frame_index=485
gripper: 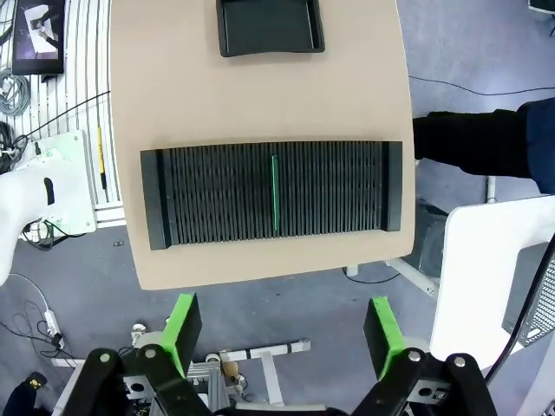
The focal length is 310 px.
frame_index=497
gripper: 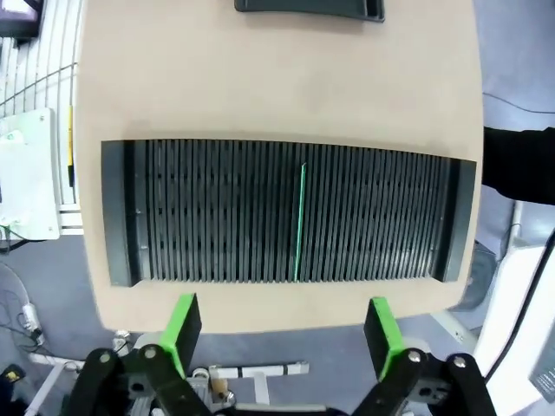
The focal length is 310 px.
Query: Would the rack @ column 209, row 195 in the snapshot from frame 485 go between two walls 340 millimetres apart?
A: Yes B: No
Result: A
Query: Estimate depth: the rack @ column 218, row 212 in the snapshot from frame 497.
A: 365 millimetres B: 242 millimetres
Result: A
